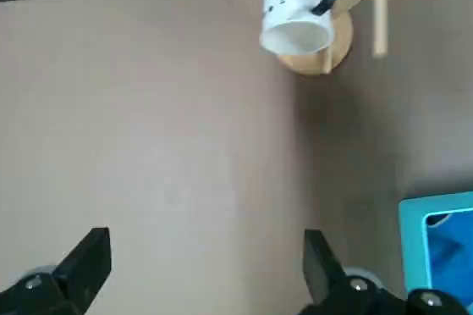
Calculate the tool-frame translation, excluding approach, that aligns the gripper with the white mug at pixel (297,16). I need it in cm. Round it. 9 centimetres right and 15 centimetres up
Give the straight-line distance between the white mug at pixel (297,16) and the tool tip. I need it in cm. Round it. approximately 32 centimetres
